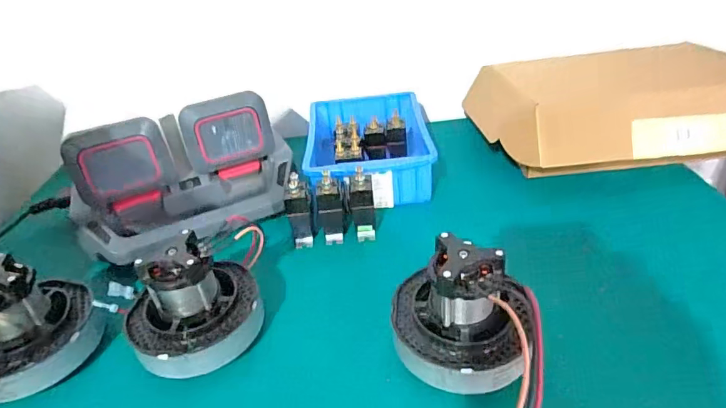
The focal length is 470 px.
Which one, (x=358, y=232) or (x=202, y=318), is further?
(x=358, y=232)

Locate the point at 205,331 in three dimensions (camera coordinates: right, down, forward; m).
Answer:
(-0.148, 0.119, 0.439)

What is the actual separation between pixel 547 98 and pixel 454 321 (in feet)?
1.173

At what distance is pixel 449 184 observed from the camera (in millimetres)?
693

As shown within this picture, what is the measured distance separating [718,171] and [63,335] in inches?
47.77

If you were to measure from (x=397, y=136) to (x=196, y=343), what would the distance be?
15.92 inches

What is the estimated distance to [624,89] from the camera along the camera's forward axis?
0.629 metres

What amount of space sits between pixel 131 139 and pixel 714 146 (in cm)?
73.5

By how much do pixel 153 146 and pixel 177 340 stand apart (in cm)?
25.7

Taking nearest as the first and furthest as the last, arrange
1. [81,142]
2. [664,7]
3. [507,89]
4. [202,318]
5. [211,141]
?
[202,318] < [81,142] < [211,141] < [507,89] < [664,7]

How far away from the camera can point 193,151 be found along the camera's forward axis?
1.974 feet

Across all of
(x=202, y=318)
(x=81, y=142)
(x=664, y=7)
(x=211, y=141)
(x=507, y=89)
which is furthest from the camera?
(x=664, y=7)

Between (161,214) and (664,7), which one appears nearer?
(161,214)

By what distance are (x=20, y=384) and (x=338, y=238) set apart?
0.351m

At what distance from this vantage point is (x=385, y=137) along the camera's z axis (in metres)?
0.695

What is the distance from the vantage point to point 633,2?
0.919 metres

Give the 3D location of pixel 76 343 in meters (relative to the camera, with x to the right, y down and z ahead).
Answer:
(-0.278, 0.135, 0.455)

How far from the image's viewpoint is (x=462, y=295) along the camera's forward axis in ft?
1.229

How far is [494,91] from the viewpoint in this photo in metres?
0.725

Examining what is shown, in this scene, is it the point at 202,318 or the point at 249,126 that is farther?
the point at 249,126

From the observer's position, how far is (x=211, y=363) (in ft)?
1.410

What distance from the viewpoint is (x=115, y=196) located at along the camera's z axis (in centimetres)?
56.5

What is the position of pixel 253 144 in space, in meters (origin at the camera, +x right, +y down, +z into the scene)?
(-0.145, -0.079, 0.616)
